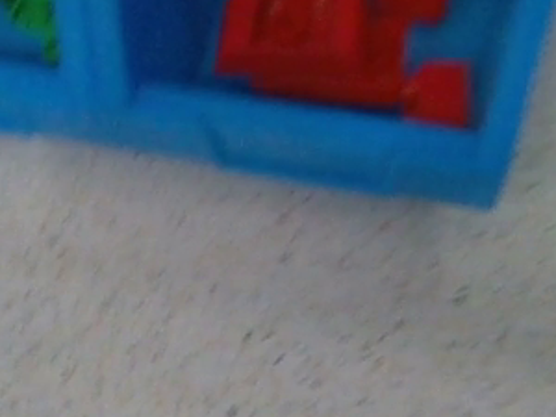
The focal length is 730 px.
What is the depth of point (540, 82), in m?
0.324
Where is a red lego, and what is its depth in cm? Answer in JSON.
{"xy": [291, 28], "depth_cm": 29.0}
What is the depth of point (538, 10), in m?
0.214
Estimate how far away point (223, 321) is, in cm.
29.9
